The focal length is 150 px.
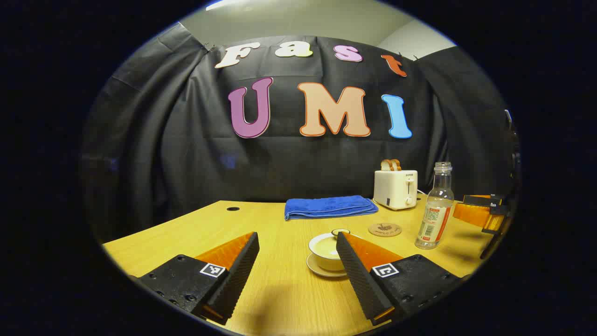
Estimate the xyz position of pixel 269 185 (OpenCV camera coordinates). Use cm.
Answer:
(-12.6, 7.8, 67.1)

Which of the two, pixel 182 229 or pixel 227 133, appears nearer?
pixel 182 229

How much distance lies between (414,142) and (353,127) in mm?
420

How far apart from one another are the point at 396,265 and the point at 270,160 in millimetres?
643

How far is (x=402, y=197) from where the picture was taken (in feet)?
1.408

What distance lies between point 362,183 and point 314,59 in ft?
2.771

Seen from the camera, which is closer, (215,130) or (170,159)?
(170,159)

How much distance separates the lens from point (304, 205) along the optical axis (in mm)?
571

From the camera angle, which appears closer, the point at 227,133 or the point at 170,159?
the point at 170,159

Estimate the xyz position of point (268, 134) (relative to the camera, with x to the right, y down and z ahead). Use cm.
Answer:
(-12.9, -18.9, 65.9)

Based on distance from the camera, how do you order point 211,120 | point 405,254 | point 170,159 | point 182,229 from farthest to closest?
1. point 211,120
2. point 170,159
3. point 182,229
4. point 405,254

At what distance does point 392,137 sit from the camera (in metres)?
0.662

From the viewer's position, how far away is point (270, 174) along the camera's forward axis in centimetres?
66.8

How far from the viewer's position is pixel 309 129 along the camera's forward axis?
0.656 m

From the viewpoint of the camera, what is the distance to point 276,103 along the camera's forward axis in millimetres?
654

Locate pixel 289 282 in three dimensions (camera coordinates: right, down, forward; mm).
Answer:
(-10, 184, 159)

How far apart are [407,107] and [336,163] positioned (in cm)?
64.9

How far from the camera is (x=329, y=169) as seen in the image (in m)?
0.668

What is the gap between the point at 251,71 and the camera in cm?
65.1

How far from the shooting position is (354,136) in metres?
0.663

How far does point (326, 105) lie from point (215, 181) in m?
0.685

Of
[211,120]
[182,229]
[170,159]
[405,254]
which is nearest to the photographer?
[405,254]

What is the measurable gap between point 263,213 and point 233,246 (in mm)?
424
